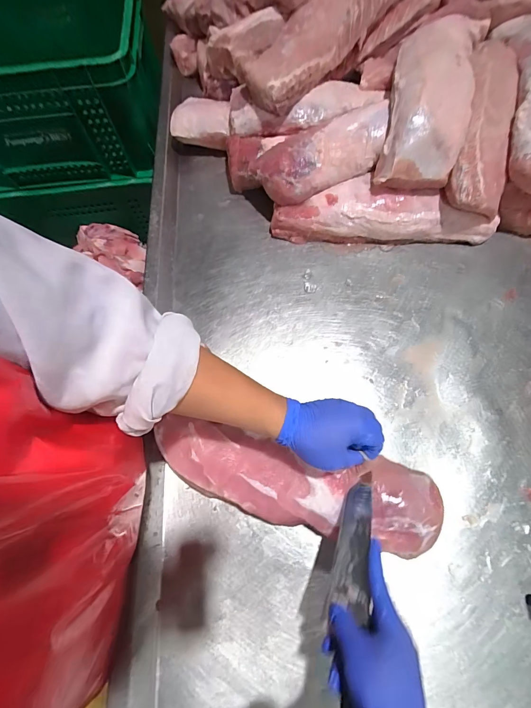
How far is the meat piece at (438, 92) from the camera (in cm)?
60.2
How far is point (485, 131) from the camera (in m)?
0.574
